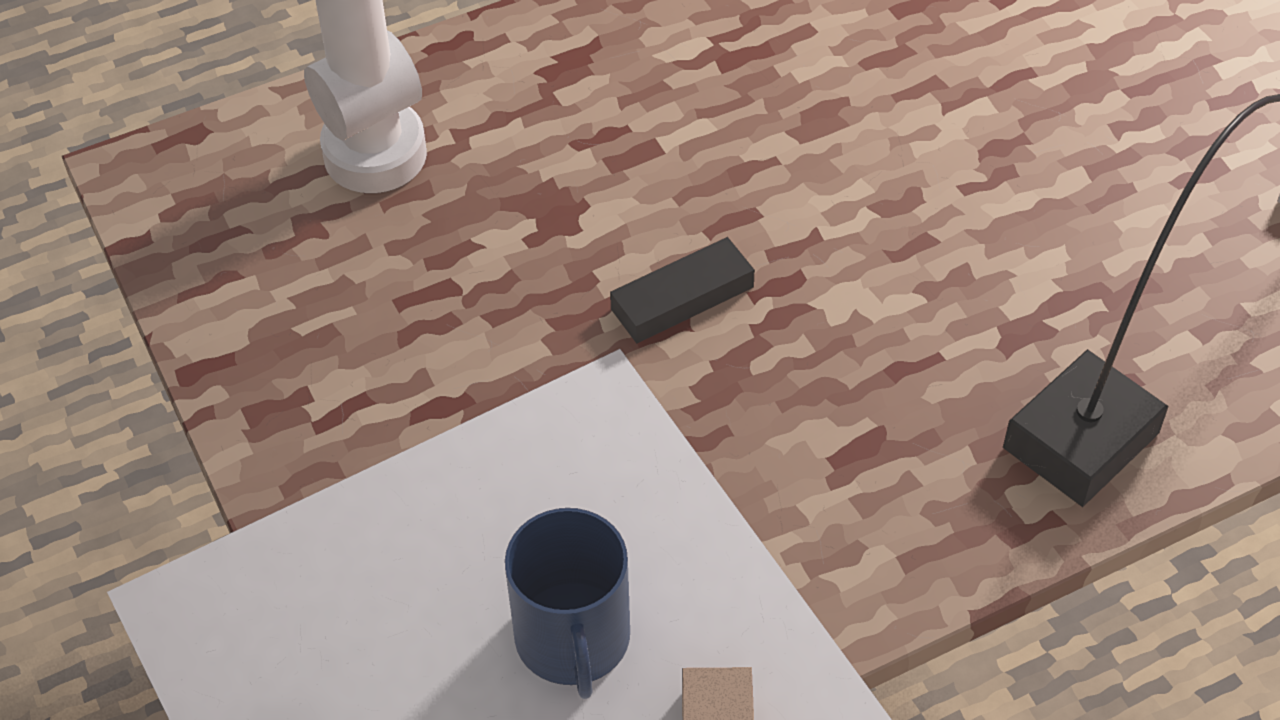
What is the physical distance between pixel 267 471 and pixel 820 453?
17.98 inches

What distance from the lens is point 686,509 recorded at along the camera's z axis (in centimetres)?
160.8

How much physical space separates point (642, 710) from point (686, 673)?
54 millimetres

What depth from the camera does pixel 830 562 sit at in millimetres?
1576

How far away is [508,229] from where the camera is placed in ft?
5.873

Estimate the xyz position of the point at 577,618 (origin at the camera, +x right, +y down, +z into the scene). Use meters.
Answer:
(-0.045, 0.187, 1.433)

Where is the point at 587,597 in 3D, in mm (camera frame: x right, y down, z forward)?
(-41, 186, 1555)

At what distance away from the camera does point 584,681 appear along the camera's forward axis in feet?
4.712

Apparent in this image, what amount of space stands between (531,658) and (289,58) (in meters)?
1.702

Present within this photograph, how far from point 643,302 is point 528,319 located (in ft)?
0.340

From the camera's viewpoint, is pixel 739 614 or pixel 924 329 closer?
pixel 739 614

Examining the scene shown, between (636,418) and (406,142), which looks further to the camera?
(406,142)

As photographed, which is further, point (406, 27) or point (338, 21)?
point (406, 27)

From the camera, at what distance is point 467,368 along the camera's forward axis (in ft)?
5.566

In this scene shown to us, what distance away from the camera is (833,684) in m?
1.511

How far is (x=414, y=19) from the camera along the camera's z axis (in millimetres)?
3044

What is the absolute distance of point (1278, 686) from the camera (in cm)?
234.4
